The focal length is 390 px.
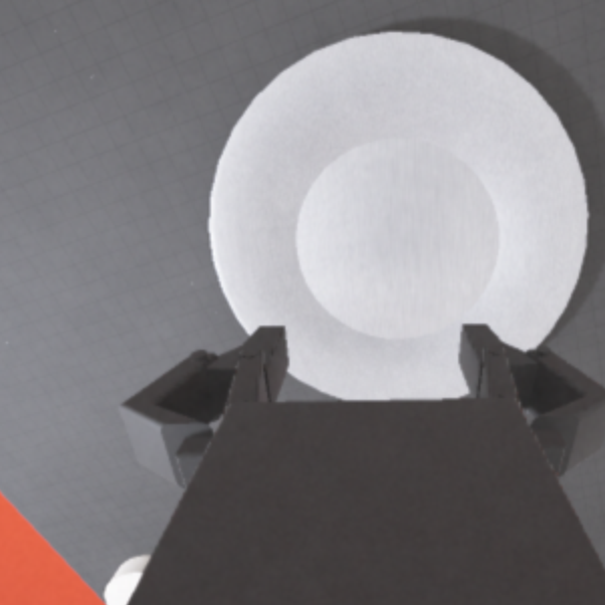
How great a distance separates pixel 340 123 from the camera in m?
0.229

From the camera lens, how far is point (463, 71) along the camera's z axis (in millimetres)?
197

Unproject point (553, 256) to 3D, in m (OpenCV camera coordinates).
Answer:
(0.164, -0.030, 0.219)

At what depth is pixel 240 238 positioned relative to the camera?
265 millimetres

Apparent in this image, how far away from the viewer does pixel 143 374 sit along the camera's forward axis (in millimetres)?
343

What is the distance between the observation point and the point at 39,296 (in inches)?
13.18

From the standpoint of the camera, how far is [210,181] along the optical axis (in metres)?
0.272

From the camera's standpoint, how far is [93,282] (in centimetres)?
32.0

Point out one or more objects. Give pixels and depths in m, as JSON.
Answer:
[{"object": "plate", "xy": [396, 214], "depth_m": 0.245}]

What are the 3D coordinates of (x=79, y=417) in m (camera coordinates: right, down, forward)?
(-0.173, 0.096, 0.374)

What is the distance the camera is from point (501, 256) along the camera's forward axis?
0.236 metres
